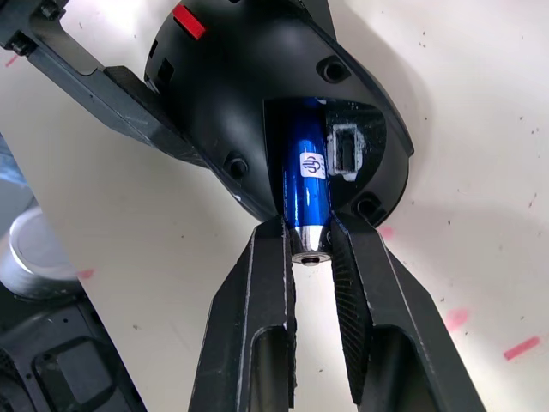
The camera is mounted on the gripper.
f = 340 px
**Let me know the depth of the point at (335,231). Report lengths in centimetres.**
The depth is 9.4 centimetres.

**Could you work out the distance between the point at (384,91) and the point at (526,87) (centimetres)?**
Somewhere around 5.1 centimetres.

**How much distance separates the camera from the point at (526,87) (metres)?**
The point at (526,87) sits about 0.114 metres away.

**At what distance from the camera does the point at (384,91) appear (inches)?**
Its depth is about 4.2 inches.

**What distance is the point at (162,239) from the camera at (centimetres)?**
That's 15.0 centimetres.

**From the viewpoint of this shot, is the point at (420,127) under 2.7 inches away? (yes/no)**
no

